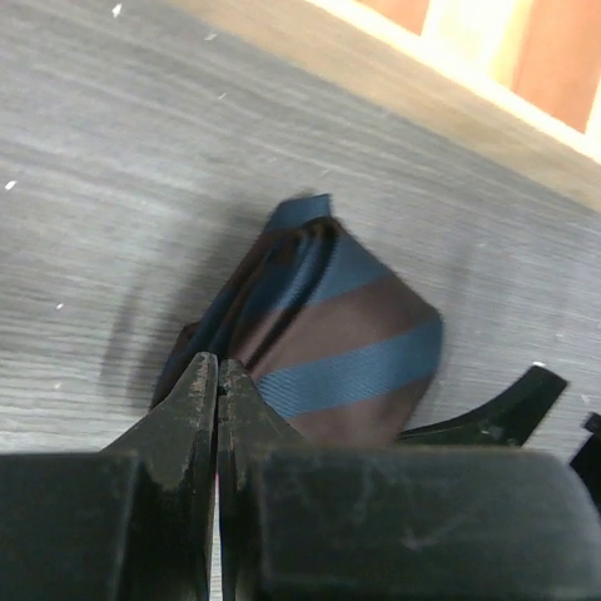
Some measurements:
Lateral shift needed to align the end effector with the striped fabric at (314, 316)? Round it. right 0.03 m
find the forward offset of the light wooden tray at (580, 88) from the fingertips along the approach axis
Round it. 0.15 m
What's the approach-axis offset to the striped fabric at (314, 316) from the fingertips? Round it. 0.03 m
how much to nudge the hand left or right for the light wooden tray at (580, 88)
Round it. right 0.17 m
